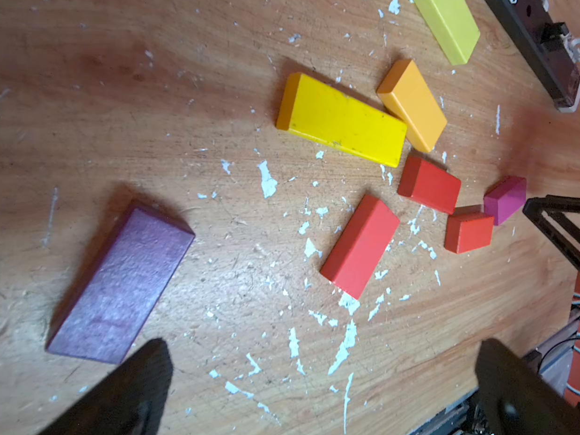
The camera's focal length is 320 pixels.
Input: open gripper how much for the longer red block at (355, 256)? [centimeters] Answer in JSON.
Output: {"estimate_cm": 3.3}
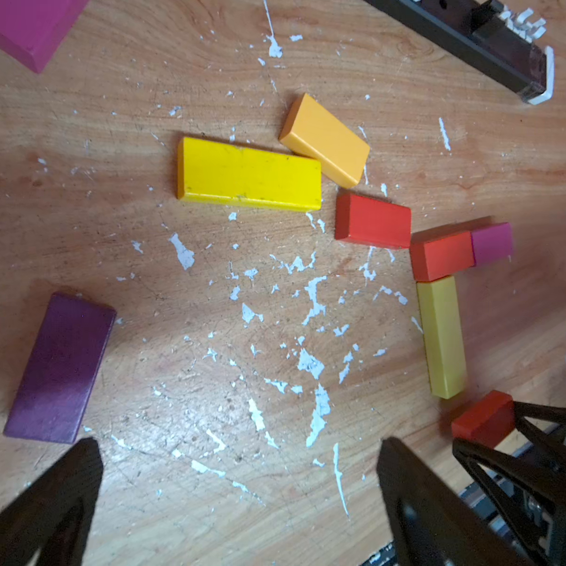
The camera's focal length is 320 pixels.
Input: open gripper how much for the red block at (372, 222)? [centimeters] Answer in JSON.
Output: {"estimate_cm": 3.0}
